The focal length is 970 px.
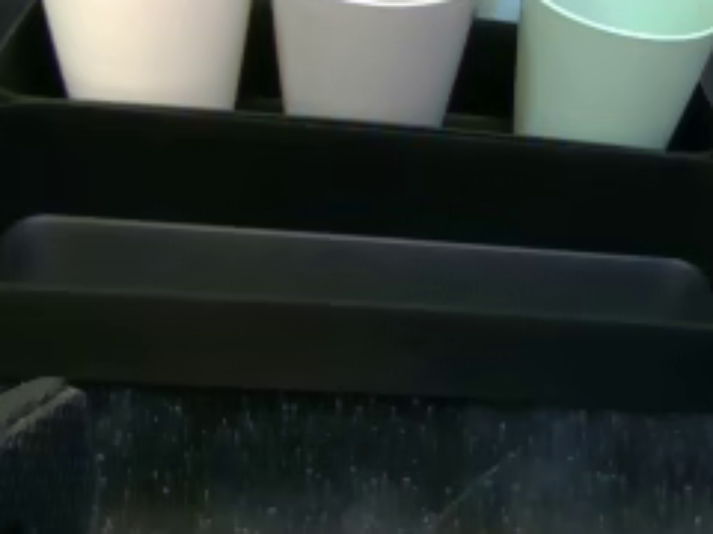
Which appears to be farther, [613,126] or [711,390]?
[613,126]

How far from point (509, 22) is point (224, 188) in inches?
6.10

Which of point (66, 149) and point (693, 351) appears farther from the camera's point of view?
point (66, 149)

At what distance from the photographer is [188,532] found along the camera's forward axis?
0.860 ft

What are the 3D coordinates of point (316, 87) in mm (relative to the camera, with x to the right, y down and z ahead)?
(-13, -63, 337)

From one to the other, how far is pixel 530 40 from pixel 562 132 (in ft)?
0.119

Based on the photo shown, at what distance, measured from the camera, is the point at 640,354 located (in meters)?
0.280

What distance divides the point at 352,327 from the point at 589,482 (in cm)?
8.2

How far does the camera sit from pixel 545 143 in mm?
327

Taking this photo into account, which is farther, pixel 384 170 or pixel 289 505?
pixel 384 170

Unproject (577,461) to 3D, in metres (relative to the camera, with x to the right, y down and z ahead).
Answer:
(0.066, 0.057, 0.285)

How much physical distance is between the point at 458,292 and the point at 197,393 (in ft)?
0.307

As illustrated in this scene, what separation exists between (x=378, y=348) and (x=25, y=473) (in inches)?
7.48

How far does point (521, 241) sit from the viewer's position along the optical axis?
13.86 inches

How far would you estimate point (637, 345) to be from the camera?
277 mm

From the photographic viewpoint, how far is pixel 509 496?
27.5cm

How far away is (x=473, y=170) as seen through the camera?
0.334 meters

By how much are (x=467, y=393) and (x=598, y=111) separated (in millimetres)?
116

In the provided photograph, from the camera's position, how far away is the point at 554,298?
33.7 centimetres

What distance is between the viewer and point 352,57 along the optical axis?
32.3 cm

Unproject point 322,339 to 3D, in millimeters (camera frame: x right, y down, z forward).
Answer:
(-8, 20, 279)
